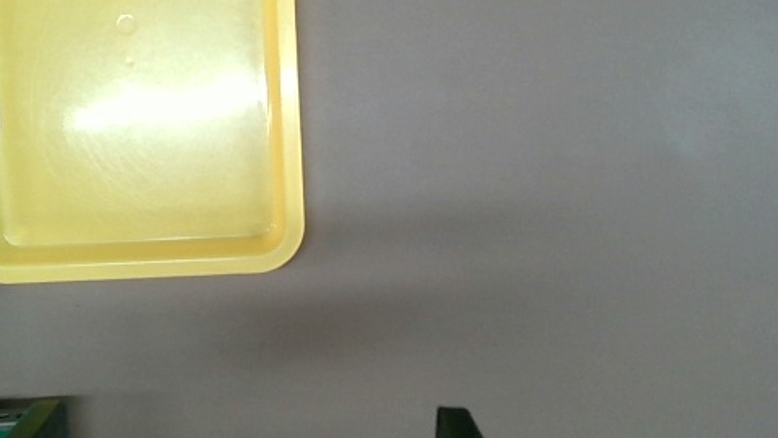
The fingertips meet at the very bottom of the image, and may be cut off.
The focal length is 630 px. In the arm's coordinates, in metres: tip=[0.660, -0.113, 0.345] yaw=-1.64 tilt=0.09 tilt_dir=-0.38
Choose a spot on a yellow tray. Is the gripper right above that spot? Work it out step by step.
Yellow tray: pixel (127, 47)
Spot straight below the gripper: (269, 260)
Gap right in the image ≈ -0.111 m
Gap up in the image ≈ 0.167 m
Image right, in the arm's axes = (cos(yaw), sin(yaw)) = (cos(-1.64), sin(-1.64)) = (-0.069, -0.998)
Image up, in the arm's axes = (-sin(yaw), cos(yaw)) = (0.998, -0.069)
Move = gap right · image right + gap up · image up = -0.111 · (-0.069, -0.998) + 0.167 · (0.998, -0.069) = (0.174, 0.099) m
Target = tip + move = (0.660, -0.113) + (0.174, 0.099) = (0.834, -0.014) m
Distance to move = √(0.174² + 0.099²) = 0.200 m
Lined up (within 0.02 m)? 0.200 ≥ 0.02, so no
